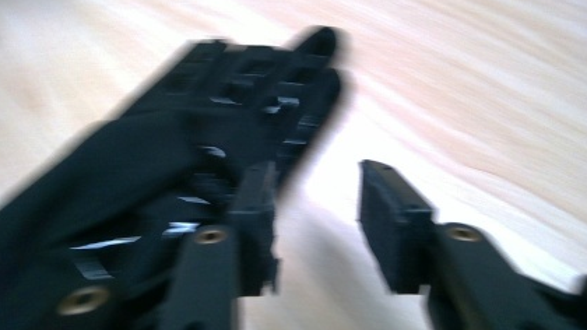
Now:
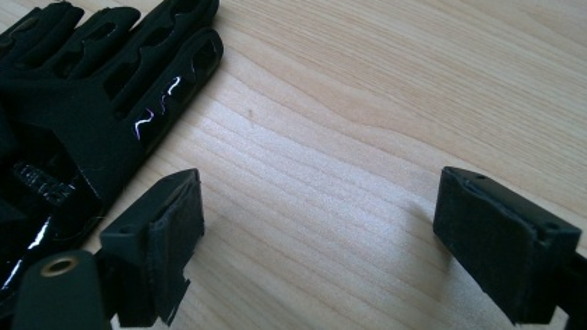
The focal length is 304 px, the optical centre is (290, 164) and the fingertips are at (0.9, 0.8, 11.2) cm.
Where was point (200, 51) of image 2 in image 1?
[331, 90]
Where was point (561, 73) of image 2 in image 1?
out of view
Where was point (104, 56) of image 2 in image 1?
[253, 88]
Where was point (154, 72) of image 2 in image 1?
[293, 105]
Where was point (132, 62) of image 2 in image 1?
[277, 95]
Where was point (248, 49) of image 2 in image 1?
[368, 90]
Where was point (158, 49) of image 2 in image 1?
[296, 85]
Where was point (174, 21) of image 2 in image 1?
[308, 61]
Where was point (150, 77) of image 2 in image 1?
[290, 109]
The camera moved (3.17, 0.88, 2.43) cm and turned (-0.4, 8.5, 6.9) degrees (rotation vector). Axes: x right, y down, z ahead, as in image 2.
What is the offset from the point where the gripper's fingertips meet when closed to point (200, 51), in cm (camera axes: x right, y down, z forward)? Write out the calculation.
In image 1: (331, 90)
Lens distortion: small
Without the rotation = (331, 90) rotated by (0.4, -8.5, -6.9) degrees = (277, 87)
Disparity in x = 277 - 200 = 77 px
Pixels from centre = 277 - 290 = -13 px
Depth = (focal length × move right - pixels from centre × move ahead) / disparity = (304 × 3.17 - (-13) × 2.43) / 77 = (963.68 - (-31.59)) / 77 = 995.27 / 77 = 12.9 cm
Right of the camera = (x - centre x) × depth / focal length = (200 - 290) × 12.9 / 304 = -3.8 cm
Down from the camera = (y - centre y) × depth / focal length = (51 - 164) × 12.9 / 304 = -4.8 cm
Offset = (right, down, depth) - fingertips = (-3.8, -4.8, 12.9) - (0.9, 0.8, 11.2) = (-4.7, -5.6, 1.7) cm
Between the fingers? no
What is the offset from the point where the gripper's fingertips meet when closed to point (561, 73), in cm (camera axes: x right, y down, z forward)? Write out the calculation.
In image 1: out of view, so can't triangulate
Depth by eye ≈ 14.2 cm
Right of the camera = (x - centre x) × depth / focal length = (561 - 290) × 14.2 / 304 = 12.7 cm
Down from the camera = (y - centre y) × depth / focal length = (73 - 164) × 14.2 / 304 = -4.3 cm
Offset = (right, down, depth) - fingertips = (12.7, -4.3, 14.2) - (0.9, 0.8, 11.2) = (11.8, -5.1, 3.0) cm
Between the fingers? no
